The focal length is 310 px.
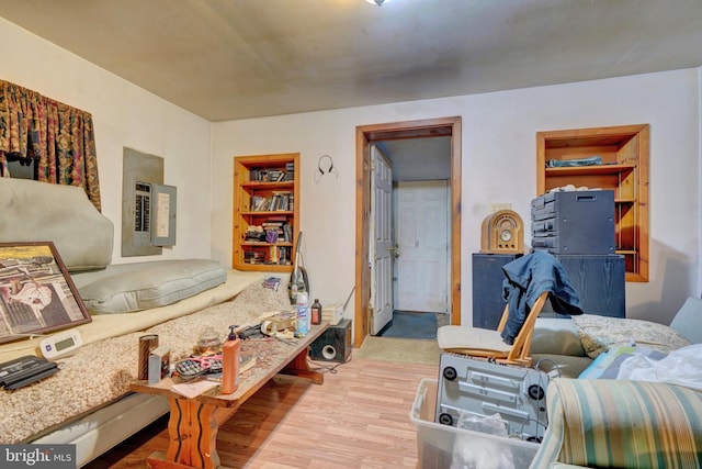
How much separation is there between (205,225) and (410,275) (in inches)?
119

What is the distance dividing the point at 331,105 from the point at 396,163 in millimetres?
1664

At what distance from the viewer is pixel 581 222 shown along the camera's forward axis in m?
2.05

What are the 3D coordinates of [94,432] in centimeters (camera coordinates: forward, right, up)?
(127, -106, -81)

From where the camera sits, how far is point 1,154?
5.87ft

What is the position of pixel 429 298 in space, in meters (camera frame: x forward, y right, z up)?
(4.76, 1.21, -0.99)

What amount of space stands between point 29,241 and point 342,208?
2.25 m

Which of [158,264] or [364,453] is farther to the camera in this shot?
[158,264]

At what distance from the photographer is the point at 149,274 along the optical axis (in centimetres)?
200

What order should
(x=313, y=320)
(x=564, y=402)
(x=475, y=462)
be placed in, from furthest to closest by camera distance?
(x=313, y=320)
(x=475, y=462)
(x=564, y=402)

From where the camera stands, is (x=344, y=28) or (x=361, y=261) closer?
(x=344, y=28)

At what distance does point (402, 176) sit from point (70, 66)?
383 cm

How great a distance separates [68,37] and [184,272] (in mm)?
1678

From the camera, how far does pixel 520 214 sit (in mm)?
2686

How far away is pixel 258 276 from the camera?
9.89 feet

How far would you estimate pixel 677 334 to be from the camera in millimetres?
1637

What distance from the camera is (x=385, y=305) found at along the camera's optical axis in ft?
12.6

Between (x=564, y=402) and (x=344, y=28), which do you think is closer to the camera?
(x=564, y=402)

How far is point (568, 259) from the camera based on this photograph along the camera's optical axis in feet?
6.75

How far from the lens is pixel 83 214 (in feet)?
6.75

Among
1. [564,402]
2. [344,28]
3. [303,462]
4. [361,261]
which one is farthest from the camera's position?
[361,261]

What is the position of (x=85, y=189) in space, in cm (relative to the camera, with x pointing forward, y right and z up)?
(222, -192, 32)

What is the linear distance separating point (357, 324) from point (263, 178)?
1.91 meters
